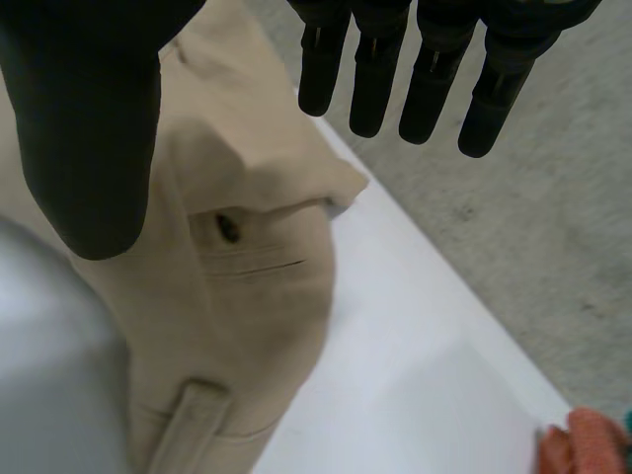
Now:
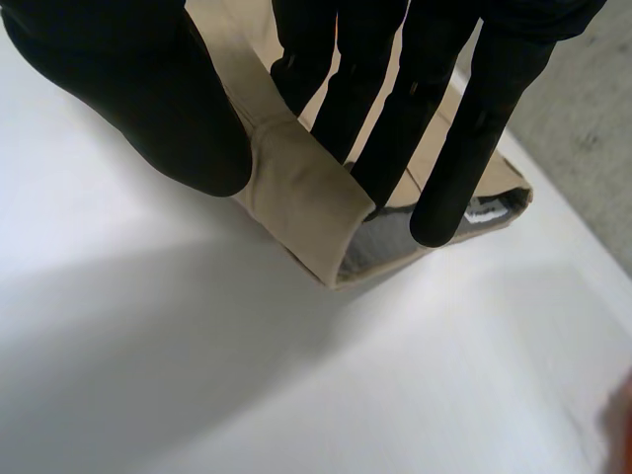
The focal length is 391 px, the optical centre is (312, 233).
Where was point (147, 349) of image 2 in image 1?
out of view
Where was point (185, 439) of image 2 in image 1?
out of view
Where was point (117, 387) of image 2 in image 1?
out of view
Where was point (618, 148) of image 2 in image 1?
[489, 218]
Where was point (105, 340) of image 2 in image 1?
out of view
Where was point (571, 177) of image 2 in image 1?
[453, 244]
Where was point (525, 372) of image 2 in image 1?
out of view
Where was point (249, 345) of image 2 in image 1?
out of view
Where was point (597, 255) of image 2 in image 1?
[485, 321]
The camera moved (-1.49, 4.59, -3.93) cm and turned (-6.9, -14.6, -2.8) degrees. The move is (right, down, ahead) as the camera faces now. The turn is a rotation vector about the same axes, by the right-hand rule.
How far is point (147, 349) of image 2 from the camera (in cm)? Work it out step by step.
In image 1: out of view, so can't triangulate
Depth by eye: about 17.8 cm
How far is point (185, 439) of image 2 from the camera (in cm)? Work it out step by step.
In image 1: out of view, so can't triangulate
Depth by eye: about 16.7 cm
